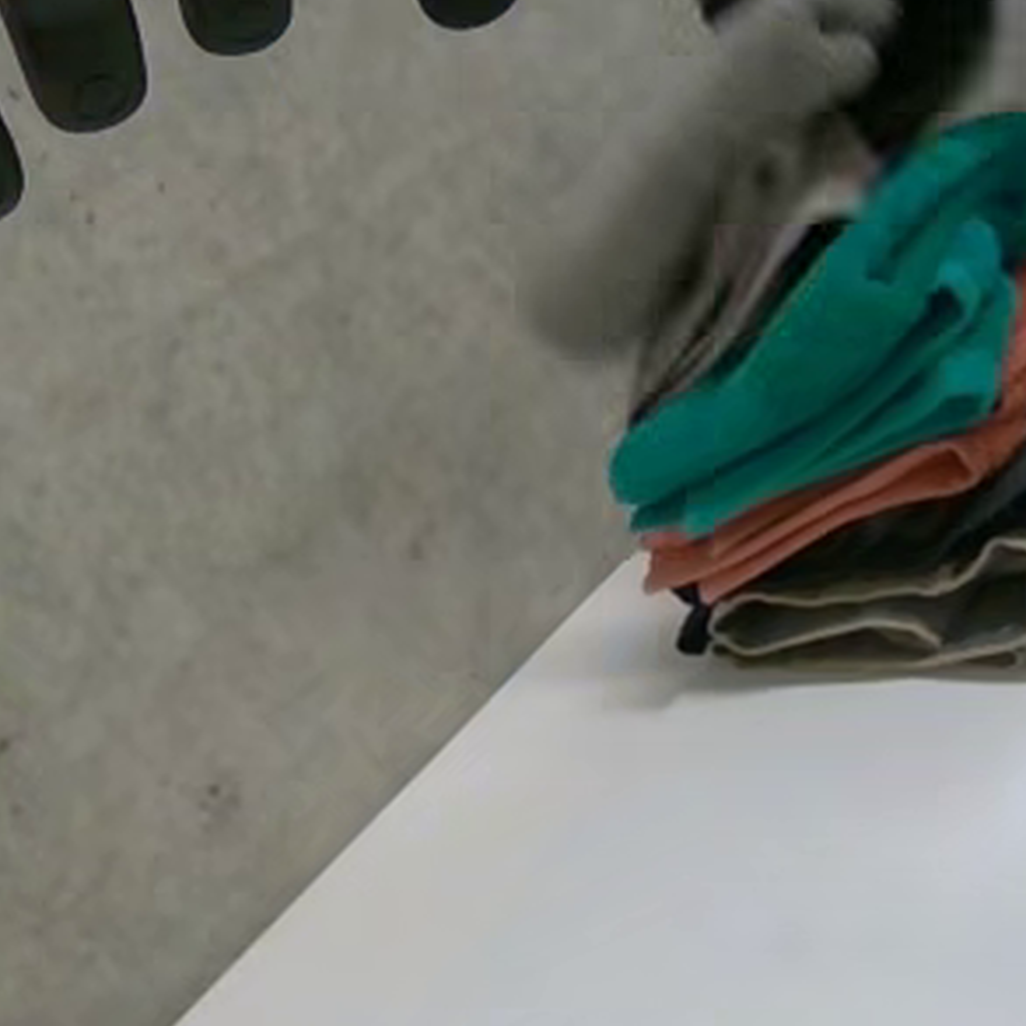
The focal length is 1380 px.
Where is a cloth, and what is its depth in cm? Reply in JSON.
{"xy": [884, 355], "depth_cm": 52.0}
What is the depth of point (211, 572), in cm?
75.9
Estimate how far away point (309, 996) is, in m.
0.64
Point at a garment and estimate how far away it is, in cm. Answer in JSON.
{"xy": [1024, 590], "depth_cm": 54.7}
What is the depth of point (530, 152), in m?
0.98
